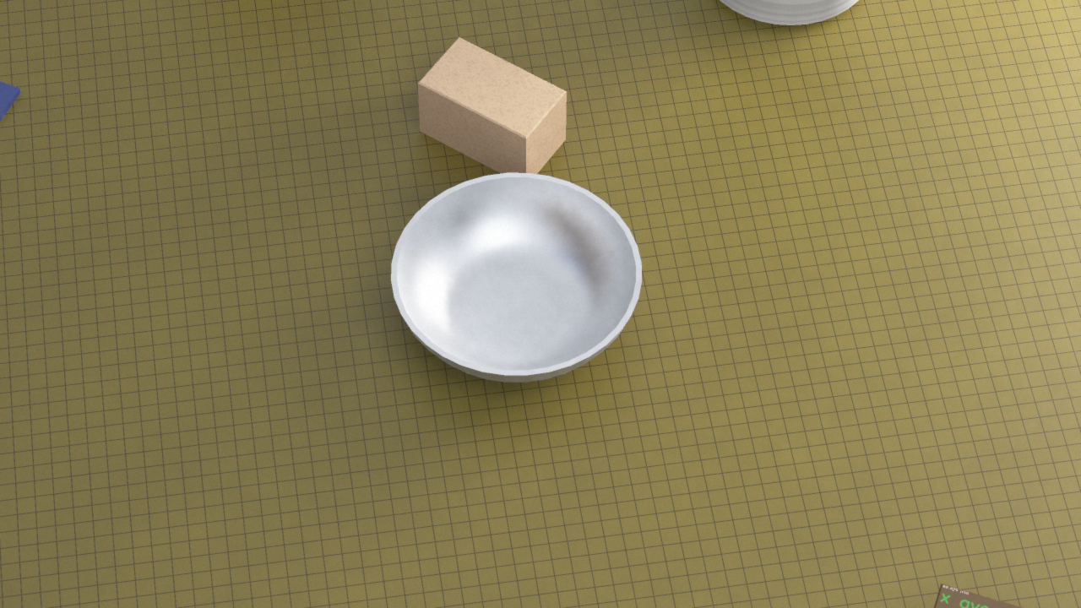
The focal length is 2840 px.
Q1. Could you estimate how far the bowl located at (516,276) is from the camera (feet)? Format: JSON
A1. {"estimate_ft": 4.8}

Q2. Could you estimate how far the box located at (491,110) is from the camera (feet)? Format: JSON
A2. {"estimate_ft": 4.9}

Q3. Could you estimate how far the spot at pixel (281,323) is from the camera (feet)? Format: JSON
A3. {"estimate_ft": 4.8}

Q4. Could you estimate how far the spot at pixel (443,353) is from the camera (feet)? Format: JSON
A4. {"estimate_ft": 4.6}

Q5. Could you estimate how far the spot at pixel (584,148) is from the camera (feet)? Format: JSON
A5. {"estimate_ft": 5.0}

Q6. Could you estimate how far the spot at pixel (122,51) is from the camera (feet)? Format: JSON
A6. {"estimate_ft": 5.1}

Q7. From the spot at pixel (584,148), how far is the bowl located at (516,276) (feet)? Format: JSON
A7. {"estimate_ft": 0.3}

